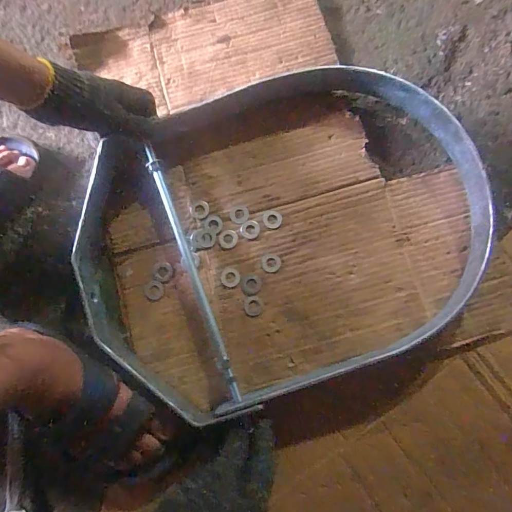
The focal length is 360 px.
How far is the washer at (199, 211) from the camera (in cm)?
49.2
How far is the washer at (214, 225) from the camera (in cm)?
48.0
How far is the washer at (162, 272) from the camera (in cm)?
47.5
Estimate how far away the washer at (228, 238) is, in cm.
48.6
